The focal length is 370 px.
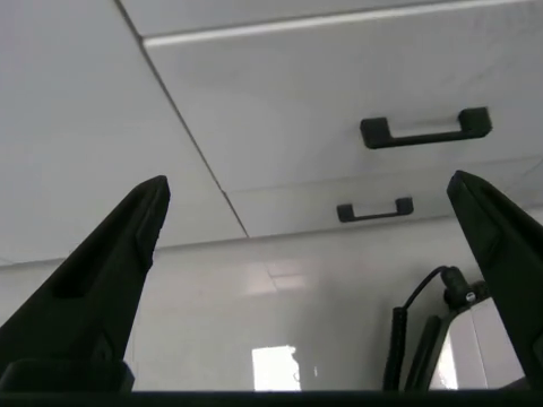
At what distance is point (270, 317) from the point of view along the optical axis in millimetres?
630

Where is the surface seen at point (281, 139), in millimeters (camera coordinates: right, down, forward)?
(7, -49, 282)

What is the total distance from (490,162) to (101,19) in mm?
357

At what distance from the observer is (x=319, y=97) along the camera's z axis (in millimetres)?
241

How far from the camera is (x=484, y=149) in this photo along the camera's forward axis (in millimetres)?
336

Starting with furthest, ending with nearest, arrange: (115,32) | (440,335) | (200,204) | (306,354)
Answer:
(306,354) > (440,335) > (200,204) > (115,32)

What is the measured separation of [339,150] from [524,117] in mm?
150

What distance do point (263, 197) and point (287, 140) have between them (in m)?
0.10

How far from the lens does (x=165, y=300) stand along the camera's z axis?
65.1 cm

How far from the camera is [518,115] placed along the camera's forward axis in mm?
286

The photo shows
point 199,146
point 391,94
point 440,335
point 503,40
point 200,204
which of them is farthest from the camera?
point 440,335

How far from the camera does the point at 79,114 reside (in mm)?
232

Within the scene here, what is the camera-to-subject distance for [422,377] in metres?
0.42

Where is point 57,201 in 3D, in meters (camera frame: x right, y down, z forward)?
(-0.191, -0.001, 0.335)

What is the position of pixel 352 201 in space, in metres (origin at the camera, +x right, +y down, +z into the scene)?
(0.092, -0.002, 0.417)

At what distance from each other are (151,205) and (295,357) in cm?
56.9

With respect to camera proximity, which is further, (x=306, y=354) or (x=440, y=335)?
(x=306, y=354)

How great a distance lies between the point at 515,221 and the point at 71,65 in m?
0.21

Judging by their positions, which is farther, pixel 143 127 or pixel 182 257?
pixel 182 257

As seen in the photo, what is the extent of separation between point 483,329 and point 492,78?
30.8 cm

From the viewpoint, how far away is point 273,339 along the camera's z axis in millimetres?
622

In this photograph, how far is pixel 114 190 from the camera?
0.33m

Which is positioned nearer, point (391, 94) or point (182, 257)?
point (391, 94)
